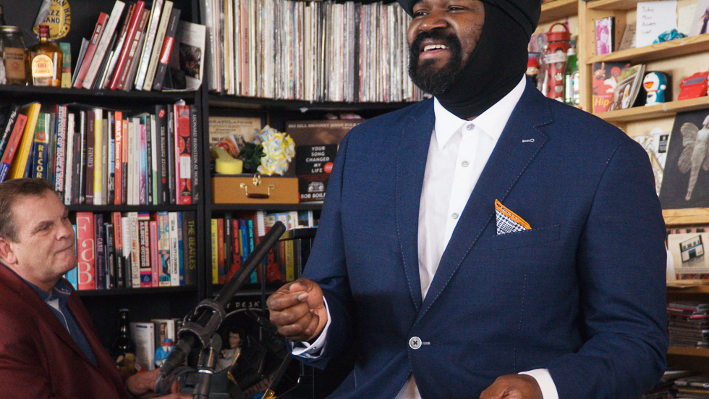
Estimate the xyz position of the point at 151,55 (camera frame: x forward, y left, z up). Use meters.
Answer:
(3.16, 0.76, 0.54)

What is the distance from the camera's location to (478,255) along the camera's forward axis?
1372mm

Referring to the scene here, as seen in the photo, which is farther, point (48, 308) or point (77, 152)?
point (77, 152)

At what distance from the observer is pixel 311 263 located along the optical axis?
159 cm

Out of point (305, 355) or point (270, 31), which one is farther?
point (270, 31)

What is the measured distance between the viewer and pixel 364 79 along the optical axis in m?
3.50

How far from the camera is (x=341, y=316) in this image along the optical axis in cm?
148

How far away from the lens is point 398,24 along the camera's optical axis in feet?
11.6

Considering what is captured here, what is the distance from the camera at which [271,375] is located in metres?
2.71

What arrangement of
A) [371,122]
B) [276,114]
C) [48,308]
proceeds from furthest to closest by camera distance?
1. [276,114]
2. [48,308]
3. [371,122]

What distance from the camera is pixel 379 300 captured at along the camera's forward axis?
1.47 metres

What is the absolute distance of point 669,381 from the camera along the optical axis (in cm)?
311

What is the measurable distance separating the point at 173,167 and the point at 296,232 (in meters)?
0.91

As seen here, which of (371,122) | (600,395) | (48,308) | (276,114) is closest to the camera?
(600,395)

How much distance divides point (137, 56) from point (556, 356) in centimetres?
226

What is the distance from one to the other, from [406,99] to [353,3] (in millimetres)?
453

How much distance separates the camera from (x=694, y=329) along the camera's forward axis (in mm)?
2962

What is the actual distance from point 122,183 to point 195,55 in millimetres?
557

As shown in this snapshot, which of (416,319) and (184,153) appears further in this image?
(184,153)

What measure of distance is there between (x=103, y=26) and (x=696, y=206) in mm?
2255

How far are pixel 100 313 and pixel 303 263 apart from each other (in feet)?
3.48

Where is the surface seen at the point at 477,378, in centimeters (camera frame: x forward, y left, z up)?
(134, -20, -28)

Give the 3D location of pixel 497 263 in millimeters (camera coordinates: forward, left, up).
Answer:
(1364, -232, -104)
